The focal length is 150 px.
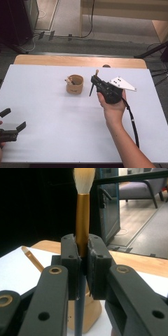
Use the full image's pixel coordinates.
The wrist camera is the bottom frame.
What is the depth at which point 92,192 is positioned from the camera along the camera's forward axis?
54.91 inches

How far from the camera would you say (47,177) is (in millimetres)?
1235

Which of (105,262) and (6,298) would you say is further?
(105,262)

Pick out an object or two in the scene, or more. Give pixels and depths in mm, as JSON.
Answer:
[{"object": "slim brush", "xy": [82, 210], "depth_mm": 96}]

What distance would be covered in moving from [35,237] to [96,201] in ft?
2.193

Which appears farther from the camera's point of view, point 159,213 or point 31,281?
point 159,213

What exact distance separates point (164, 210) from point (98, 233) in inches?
74.50

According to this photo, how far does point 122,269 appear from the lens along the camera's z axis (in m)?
0.079

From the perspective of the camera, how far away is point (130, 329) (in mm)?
58

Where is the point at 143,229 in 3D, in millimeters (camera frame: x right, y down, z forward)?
(856, -329, 2283)

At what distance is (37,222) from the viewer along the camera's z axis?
138.1 centimetres

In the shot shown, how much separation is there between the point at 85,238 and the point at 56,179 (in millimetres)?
1361

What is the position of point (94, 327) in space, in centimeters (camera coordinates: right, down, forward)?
(1.6, 11.9, 24.1)

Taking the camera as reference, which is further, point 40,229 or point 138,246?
point 138,246

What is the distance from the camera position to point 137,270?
1.256 feet

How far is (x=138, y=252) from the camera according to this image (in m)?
1.769

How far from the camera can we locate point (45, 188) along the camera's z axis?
123.9 centimetres

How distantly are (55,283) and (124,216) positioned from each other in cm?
302.4
